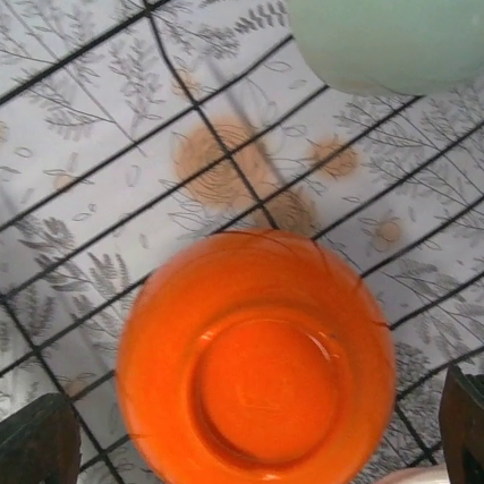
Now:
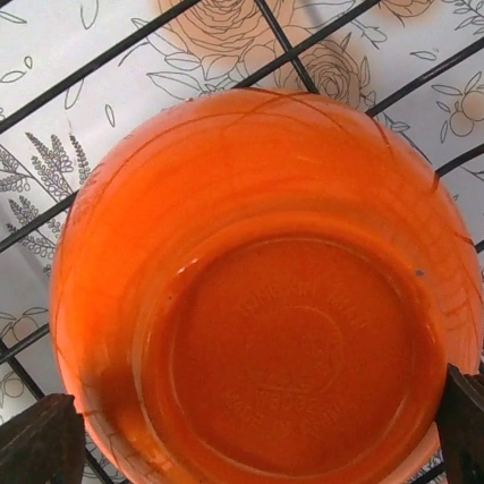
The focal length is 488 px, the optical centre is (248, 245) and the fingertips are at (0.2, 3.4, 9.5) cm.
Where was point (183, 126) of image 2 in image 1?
[204, 256]
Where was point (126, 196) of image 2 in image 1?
[170, 297]
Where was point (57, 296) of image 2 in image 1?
[125, 356]
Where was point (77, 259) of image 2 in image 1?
[140, 333]
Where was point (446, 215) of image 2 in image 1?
[363, 308]
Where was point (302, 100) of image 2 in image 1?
[271, 237]
